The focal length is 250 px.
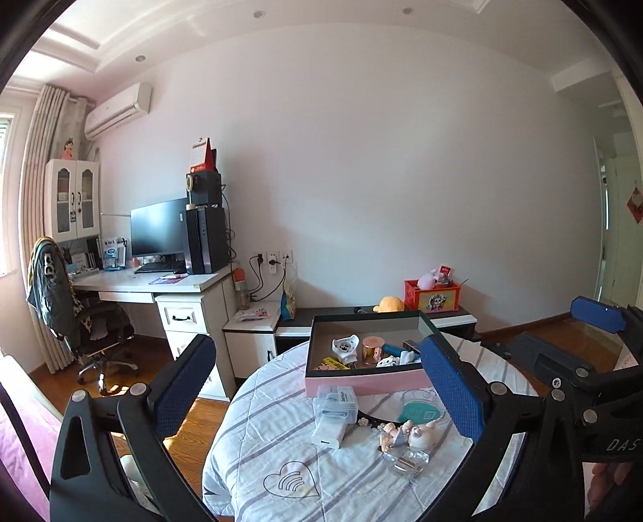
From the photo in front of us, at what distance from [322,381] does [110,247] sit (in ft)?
7.228

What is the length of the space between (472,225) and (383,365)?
1511 mm

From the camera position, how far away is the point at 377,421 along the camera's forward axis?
0.308 metres

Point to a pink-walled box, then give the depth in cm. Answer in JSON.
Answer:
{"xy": [364, 381], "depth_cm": 37.8}

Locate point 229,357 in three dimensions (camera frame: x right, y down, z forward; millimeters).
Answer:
(-507, 544, 1314)

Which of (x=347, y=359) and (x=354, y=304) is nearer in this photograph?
(x=347, y=359)

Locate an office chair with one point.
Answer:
[76, 317]

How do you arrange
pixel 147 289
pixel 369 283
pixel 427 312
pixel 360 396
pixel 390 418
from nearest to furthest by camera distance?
pixel 390 418, pixel 360 396, pixel 147 289, pixel 427 312, pixel 369 283

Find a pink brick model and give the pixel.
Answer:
(323, 367)

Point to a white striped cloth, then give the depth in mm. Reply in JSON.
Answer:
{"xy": [281, 462], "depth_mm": 246}

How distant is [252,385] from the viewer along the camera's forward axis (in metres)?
0.418

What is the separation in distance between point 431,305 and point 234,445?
4.501ft

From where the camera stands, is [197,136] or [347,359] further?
[197,136]

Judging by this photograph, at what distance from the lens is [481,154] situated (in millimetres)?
1384

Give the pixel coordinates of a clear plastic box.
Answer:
(336,402)

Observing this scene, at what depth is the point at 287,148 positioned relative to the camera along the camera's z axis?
145.3 cm

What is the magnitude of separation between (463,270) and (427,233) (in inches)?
15.85

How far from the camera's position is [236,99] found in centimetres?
139.6

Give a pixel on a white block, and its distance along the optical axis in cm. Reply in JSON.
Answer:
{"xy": [329, 434], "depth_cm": 28.0}

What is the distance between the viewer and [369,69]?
1.315 metres

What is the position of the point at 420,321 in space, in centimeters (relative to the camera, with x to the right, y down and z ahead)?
(26.5, 14.4, 58.0)

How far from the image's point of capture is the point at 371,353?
1.491 feet

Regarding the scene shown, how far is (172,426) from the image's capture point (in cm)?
6.2
